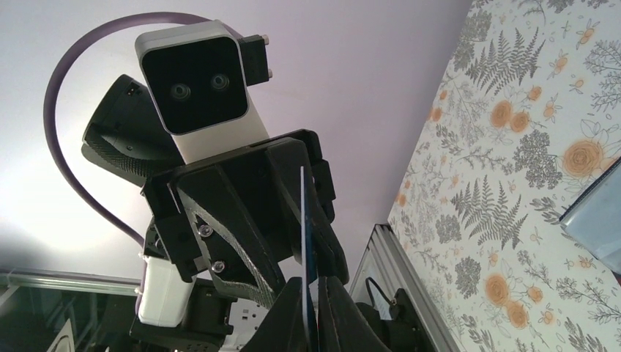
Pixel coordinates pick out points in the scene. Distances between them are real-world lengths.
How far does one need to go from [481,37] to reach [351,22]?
0.234 m

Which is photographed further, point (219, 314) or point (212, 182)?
point (219, 314)

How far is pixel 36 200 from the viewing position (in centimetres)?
68.9

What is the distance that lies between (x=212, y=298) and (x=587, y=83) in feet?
1.807

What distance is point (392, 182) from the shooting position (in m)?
0.784

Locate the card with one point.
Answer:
(303, 221)

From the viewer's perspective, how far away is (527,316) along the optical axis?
370 millimetres

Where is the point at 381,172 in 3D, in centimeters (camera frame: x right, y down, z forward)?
(17.1, -1.5, 76.8)

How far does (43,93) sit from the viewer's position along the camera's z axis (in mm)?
593

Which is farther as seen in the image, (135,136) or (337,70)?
(337,70)

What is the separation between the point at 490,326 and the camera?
0.421m

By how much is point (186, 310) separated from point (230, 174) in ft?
1.229

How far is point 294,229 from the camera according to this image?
6.64 inches

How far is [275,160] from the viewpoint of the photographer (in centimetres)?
15.6

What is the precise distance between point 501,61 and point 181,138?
0.507m

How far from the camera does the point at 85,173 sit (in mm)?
666

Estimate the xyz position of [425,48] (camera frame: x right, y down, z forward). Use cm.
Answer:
(23.3, -26.9, 64.5)
